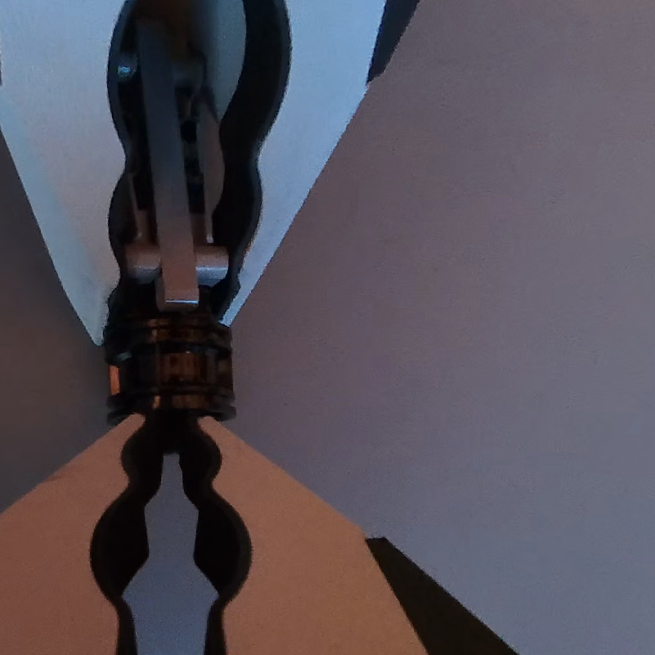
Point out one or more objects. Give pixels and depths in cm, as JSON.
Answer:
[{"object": "grey assembly", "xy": [171, 195], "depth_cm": 14.9}, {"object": "wheel", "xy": [171, 379], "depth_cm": 13.6}]

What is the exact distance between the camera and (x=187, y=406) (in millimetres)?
136

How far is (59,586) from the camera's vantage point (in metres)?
0.074

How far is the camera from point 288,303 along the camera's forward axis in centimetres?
18.9

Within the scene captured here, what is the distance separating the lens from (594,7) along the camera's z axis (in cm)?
26.0

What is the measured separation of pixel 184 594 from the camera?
16.1 cm
